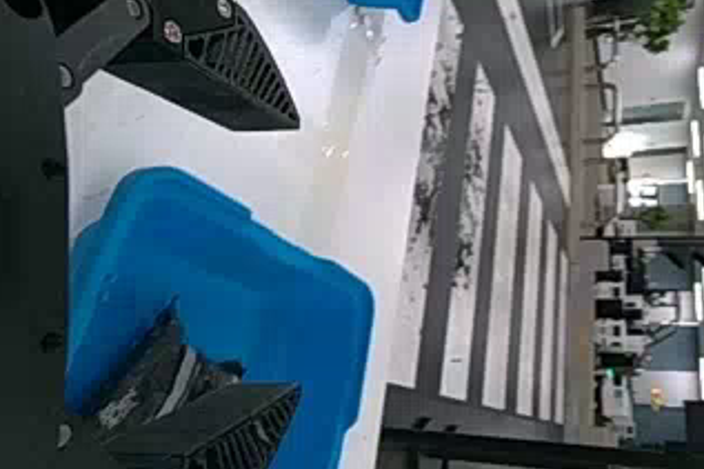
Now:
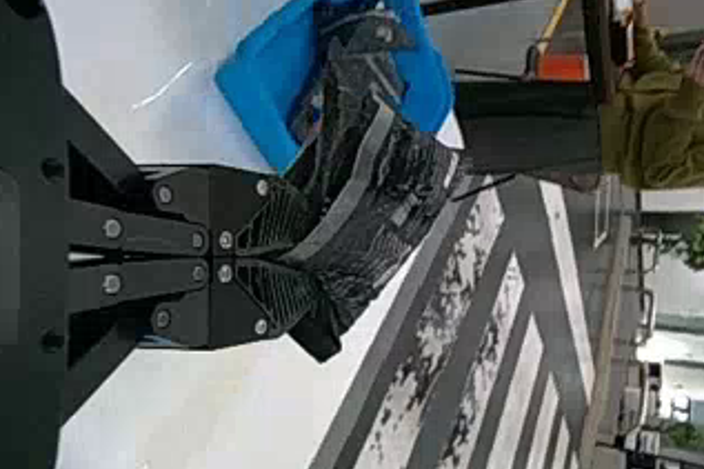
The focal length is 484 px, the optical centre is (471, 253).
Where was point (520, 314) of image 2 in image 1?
[496, 127]
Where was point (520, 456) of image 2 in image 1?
[519, 260]
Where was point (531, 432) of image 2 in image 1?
[524, 238]
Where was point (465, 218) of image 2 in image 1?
hidden
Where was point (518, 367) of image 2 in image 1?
[503, 181]
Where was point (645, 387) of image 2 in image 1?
[617, 181]
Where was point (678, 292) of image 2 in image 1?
[638, 81]
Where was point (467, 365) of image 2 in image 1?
[459, 184]
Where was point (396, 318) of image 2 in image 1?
hidden
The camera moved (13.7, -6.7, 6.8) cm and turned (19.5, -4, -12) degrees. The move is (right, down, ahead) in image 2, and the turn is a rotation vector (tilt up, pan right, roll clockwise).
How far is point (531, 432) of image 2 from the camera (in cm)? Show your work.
Same point in image 1: (524, 238)
Lens distortion: small
With the camera's turn undone = (524, 238) rotated by (-19.5, 4, 12) degrees = (546, 423)
Shift in x = 546 - 531 = 15 px
Pixels from centre = 546 - 471 = 75 px
Depth = (focal length * move right - pixels from centre * move ahead) / shift = (484 * 13.7 - 75 * 6.8) / 15 = (6630.8 - 510) / 15 = 6120.8 / 15 = 408.1 cm
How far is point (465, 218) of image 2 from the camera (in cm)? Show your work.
Same point in image 1: hidden, so can't triangulate
Depth: about 275.9 cm
